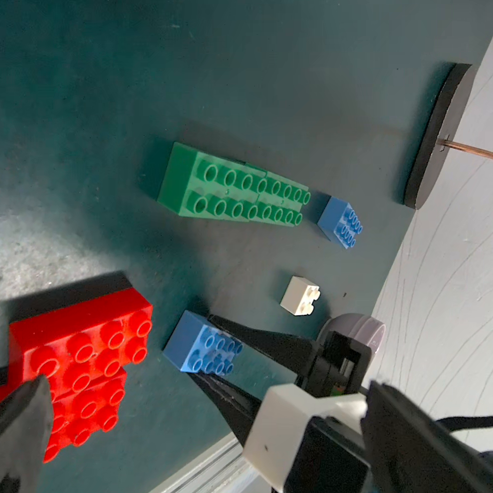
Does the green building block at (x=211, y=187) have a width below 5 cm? yes
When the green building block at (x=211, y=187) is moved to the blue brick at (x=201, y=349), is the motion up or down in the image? down
